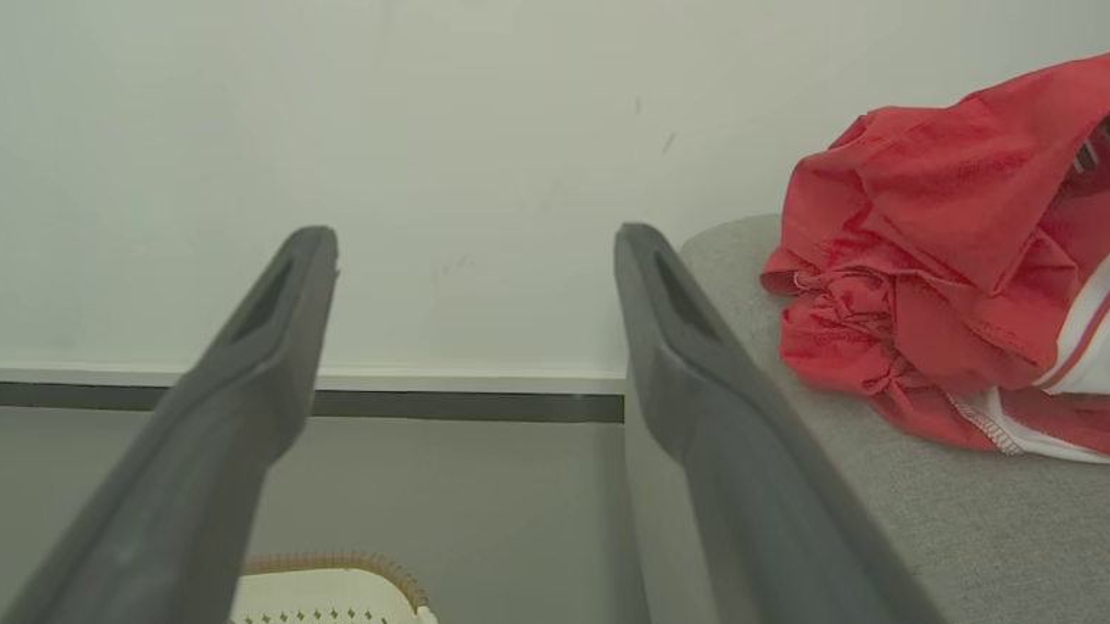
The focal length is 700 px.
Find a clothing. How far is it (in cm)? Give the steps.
Pixel: (1015, 258)
Endpoints: (985, 449), (1036, 71)
Size in the image = √((1036 - 985)² + (449 - 71)²) = 381 px
Physical size ≈ 16.3 cm
Distance from the camera = focal length × physical size / size in the image = 700 × 16.3 / 381 = 29.9 cm
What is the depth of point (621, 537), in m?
0.68
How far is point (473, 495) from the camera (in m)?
0.74
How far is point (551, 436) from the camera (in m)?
0.80
